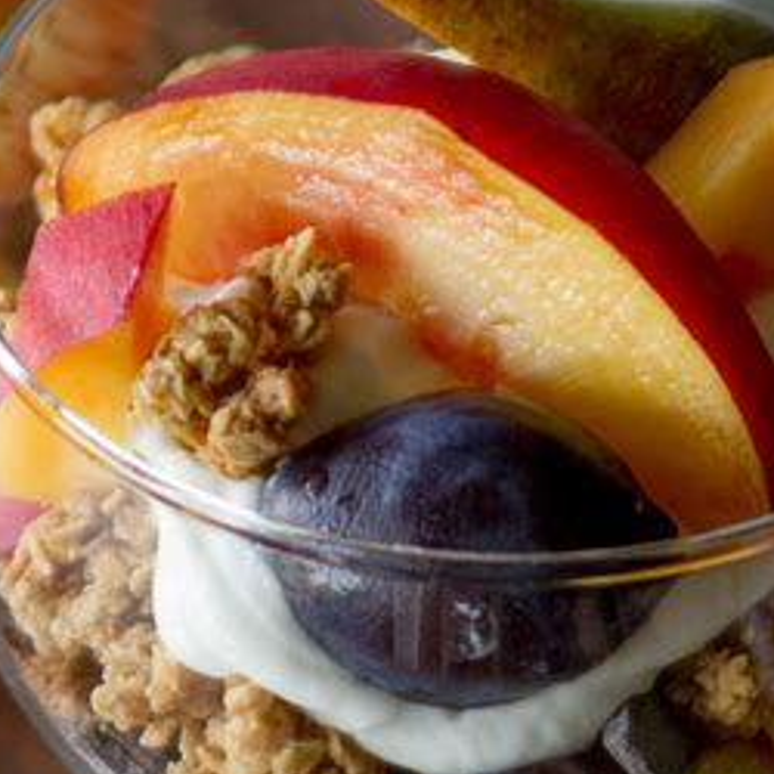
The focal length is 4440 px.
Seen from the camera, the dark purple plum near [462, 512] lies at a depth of 34.6 centimetres.
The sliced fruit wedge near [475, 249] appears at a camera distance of 35.8 centimetres.
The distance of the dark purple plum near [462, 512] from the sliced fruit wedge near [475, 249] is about 2.4 centimetres.
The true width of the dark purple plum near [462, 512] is 3.1 centimetres.
